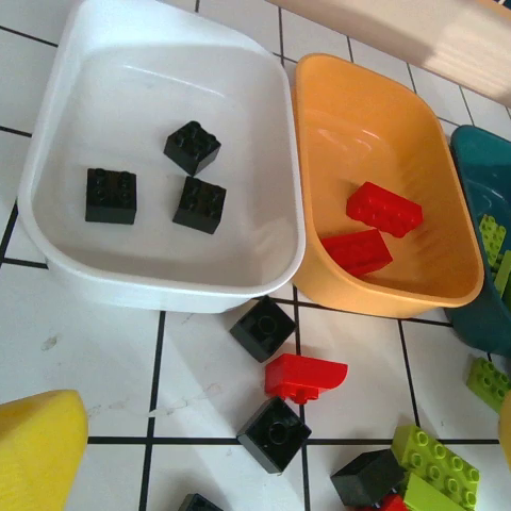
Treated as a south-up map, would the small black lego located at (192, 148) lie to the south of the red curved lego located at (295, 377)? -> Yes
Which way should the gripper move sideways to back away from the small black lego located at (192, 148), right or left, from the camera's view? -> Right
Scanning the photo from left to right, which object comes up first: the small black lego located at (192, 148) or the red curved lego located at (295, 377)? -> The small black lego
